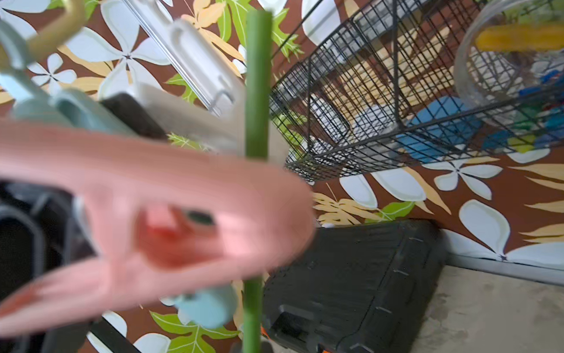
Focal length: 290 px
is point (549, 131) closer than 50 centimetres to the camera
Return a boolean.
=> True
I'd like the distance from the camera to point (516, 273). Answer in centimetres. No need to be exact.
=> Roughly 46 centimetres
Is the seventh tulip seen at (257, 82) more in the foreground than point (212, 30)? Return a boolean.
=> True
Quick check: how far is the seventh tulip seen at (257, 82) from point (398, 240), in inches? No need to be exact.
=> Roughly 21 inches
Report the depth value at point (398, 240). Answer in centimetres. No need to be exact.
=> Roughly 52 centimetres
